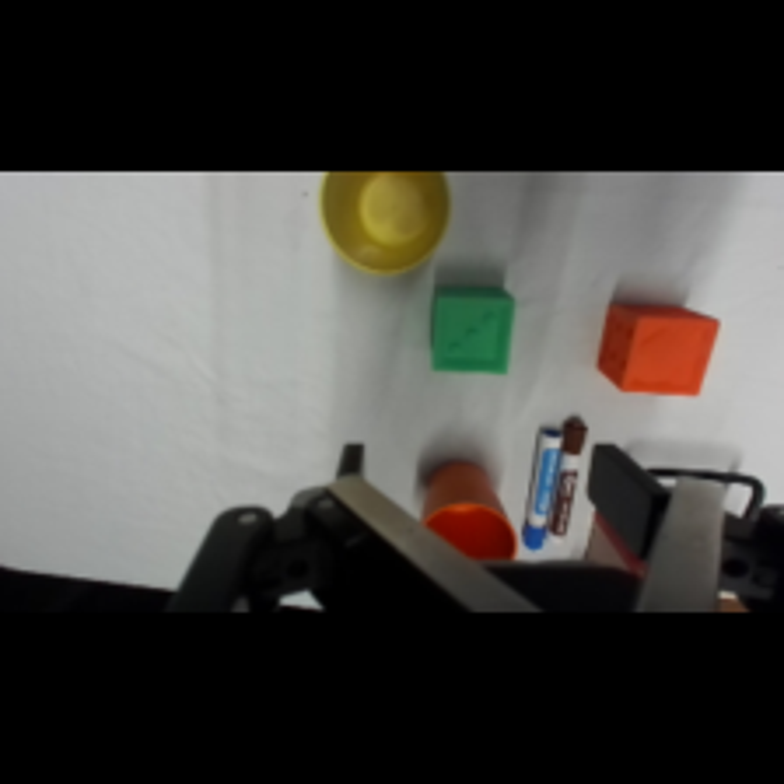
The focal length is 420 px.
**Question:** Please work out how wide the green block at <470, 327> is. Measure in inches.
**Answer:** 2.1 in

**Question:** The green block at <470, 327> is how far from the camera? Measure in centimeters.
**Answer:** 30.4 cm

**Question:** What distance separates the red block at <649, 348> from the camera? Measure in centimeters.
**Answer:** 29.8 cm

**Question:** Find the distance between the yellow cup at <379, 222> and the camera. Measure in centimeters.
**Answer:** 32.9 cm

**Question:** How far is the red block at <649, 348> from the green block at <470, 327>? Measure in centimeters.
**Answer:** 12.6 cm

